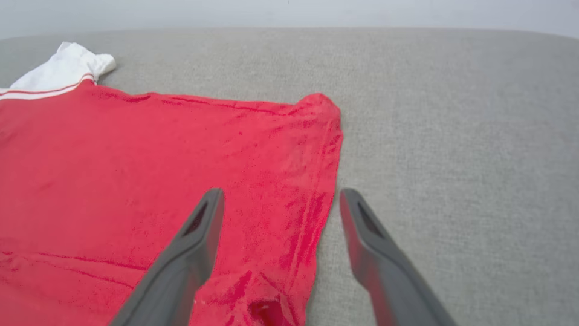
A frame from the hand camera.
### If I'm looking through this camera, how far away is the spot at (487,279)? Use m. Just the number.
0.178

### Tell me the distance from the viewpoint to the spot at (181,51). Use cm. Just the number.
38.1

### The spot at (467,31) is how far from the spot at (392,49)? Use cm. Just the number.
10.9

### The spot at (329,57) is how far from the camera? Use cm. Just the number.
33.6

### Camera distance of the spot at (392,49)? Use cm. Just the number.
33.7

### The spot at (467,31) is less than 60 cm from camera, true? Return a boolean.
True

